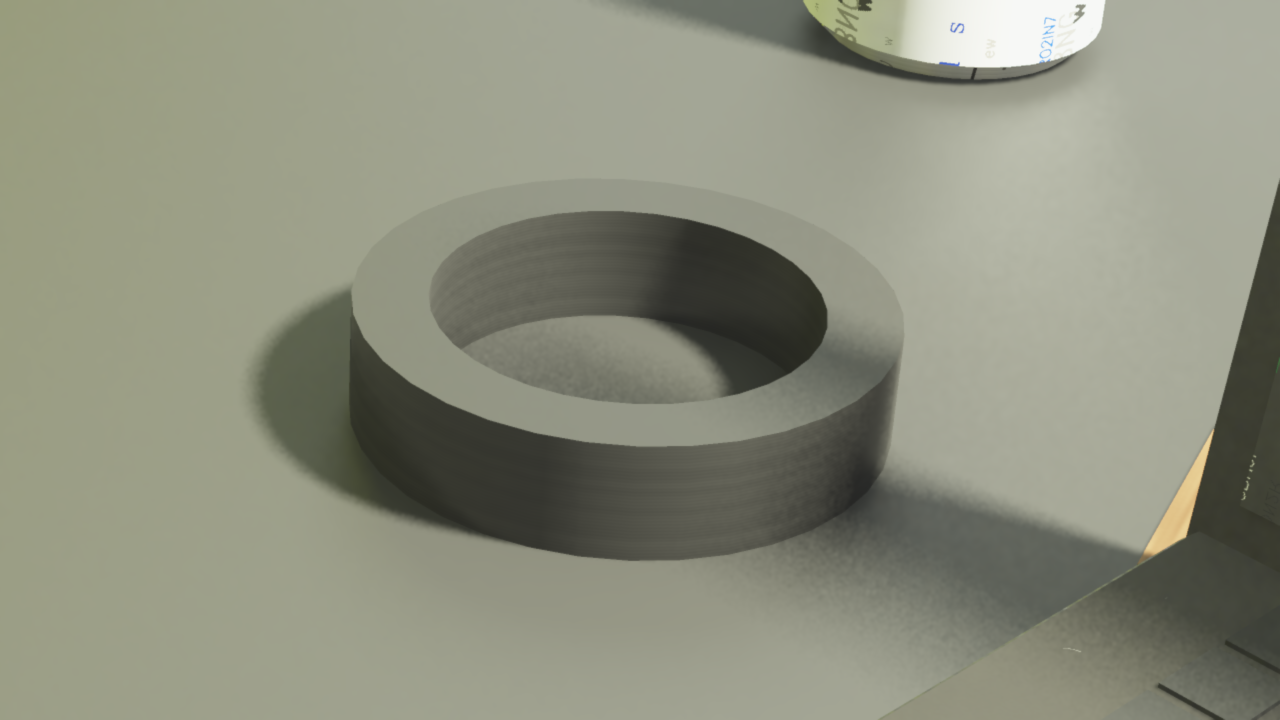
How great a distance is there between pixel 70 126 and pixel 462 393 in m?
0.178

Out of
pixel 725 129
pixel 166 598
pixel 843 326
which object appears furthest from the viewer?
pixel 725 129

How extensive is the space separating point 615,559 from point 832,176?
0.168m

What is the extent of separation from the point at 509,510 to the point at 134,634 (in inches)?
2.81

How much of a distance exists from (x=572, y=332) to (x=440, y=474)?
7.5cm

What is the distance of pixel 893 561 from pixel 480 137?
18.5 cm

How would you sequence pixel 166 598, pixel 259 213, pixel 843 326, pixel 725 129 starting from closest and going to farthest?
1. pixel 166 598
2. pixel 843 326
3. pixel 259 213
4. pixel 725 129

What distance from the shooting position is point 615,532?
545mm

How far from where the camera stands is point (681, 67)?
2.413ft

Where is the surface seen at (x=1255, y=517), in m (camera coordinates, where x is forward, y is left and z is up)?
(0.536, -0.108, -0.028)

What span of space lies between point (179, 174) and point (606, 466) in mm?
172

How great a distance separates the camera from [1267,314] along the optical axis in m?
0.526

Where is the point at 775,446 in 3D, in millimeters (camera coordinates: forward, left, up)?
(544, -24, -15)

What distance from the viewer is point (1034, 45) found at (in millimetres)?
734

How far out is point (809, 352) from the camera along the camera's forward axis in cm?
59.9

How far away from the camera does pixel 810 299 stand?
0.596 meters

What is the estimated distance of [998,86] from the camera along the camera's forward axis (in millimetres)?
738

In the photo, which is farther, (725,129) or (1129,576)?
(725,129)

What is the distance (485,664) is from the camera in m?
0.517

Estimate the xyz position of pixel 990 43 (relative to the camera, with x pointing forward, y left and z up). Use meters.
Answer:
(0.730, -0.084, 0.075)

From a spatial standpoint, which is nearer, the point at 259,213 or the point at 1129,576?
the point at 1129,576

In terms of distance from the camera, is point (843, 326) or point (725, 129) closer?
point (843, 326)

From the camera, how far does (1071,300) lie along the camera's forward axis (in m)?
0.645
